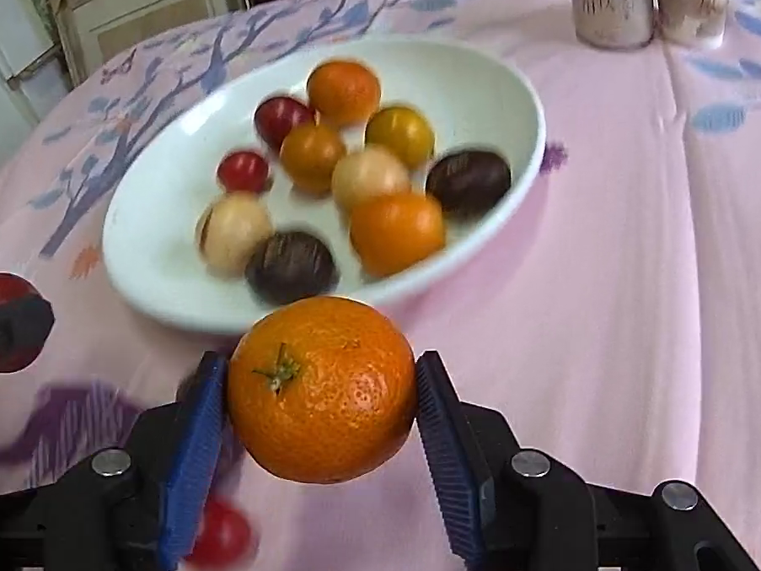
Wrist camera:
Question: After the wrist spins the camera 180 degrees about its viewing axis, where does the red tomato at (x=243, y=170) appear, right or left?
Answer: right

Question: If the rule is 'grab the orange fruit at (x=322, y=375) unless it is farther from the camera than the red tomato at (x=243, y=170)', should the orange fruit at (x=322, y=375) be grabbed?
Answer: yes

